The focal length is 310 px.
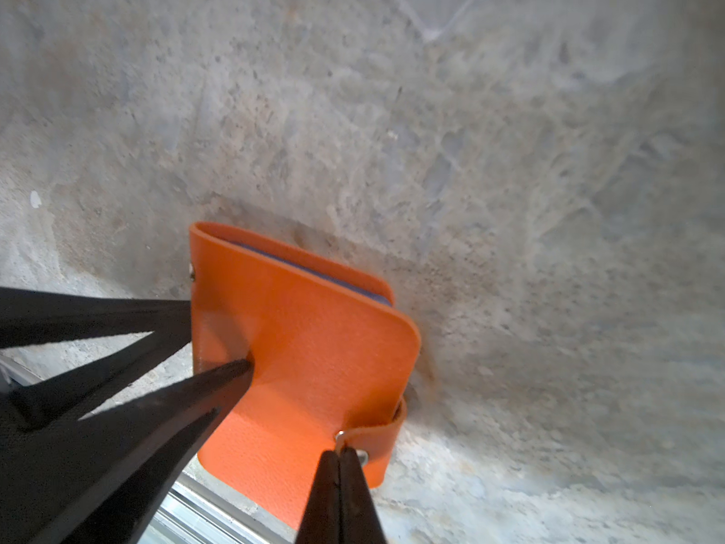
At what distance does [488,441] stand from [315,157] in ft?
0.323

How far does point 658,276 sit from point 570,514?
0.075 m

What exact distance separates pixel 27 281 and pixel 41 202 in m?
0.057

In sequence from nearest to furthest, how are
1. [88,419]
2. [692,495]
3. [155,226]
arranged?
[88,419] < [692,495] < [155,226]

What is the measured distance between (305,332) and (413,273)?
0.035m

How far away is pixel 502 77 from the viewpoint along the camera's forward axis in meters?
0.071

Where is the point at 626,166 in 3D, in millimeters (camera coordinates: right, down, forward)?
(54, -20, 71)

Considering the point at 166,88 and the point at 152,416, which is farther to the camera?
the point at 166,88

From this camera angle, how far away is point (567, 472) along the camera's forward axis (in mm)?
95

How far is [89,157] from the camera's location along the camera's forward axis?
4.40 inches

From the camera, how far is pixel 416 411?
104 mm

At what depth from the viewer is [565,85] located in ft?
0.227

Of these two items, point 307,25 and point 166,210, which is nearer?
point 307,25

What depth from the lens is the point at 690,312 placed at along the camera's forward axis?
2.95 inches

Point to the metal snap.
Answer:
[363, 456]

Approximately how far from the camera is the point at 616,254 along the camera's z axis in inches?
2.98

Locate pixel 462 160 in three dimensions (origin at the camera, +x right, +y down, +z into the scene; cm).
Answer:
(2.4, -2.5, 7.8)

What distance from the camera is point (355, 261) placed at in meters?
0.094
